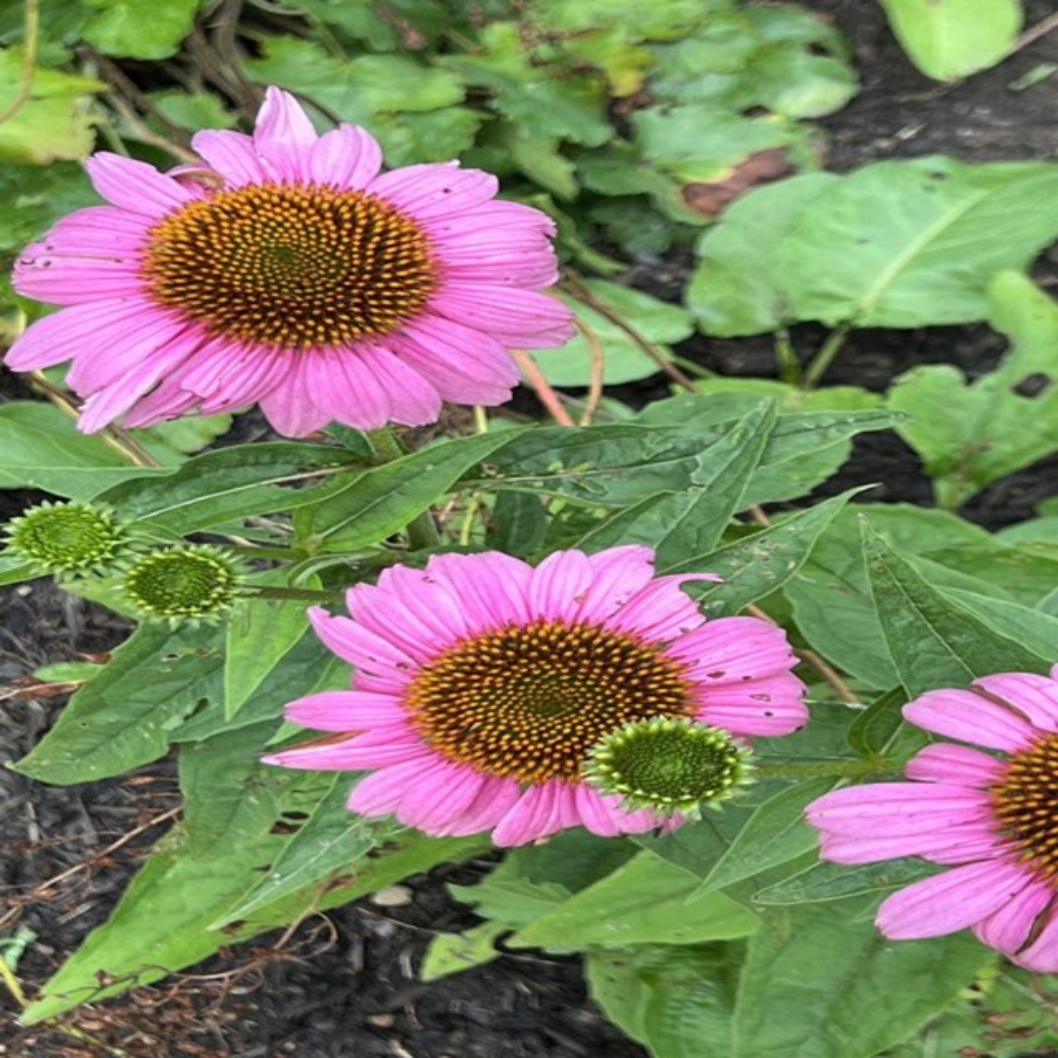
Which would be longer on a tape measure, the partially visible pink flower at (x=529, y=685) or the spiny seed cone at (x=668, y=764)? the partially visible pink flower
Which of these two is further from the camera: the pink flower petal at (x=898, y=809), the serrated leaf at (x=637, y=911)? the serrated leaf
